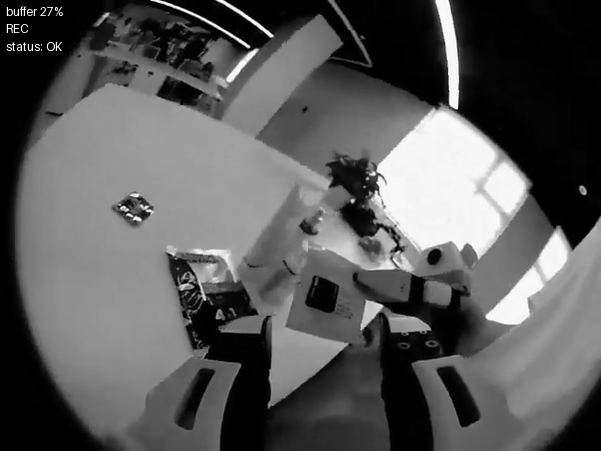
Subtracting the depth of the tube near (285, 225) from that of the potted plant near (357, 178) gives 73 cm.
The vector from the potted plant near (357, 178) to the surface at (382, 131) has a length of 192 cm.
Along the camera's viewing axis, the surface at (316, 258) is 15 cm out.
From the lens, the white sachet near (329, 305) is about 14 cm away.
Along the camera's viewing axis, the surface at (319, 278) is 15 cm out.
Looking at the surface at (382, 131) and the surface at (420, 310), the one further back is the surface at (382, 131).
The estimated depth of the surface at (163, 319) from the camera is 16 cm.
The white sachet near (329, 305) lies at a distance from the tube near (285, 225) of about 15 cm.
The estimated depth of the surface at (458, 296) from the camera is 18 cm.
